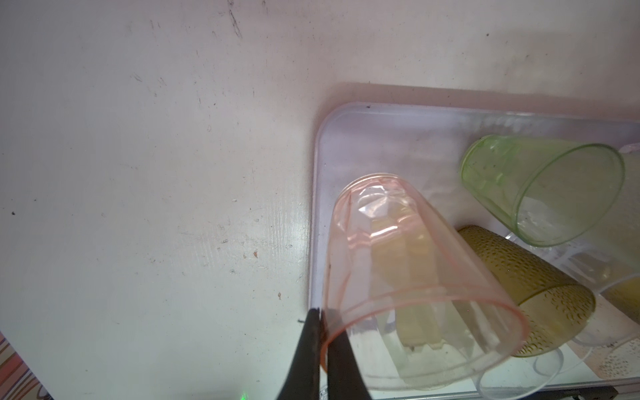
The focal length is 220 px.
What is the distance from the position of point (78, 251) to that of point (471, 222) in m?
0.42

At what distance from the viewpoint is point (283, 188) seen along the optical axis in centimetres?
21.7

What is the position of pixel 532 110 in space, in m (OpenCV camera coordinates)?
(0.195, -0.074, 0.206)

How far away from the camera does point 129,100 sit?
17.8cm

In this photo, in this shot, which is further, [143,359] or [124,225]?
[143,359]

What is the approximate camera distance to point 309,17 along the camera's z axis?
166 millimetres

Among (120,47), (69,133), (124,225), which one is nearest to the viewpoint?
(120,47)

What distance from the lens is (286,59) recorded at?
0.17m

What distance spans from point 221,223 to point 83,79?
0.15 metres

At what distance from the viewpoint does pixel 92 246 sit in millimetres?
227

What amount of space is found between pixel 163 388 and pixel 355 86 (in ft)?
1.49

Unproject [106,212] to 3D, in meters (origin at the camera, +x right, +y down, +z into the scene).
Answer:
(-0.205, 0.014, 0.214)

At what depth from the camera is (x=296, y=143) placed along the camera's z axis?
201 mm

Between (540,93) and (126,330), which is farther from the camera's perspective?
(126,330)

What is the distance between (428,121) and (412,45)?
60 millimetres

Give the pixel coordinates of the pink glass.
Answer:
(409, 277)

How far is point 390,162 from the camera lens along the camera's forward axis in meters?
0.21

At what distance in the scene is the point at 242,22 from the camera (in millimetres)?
164
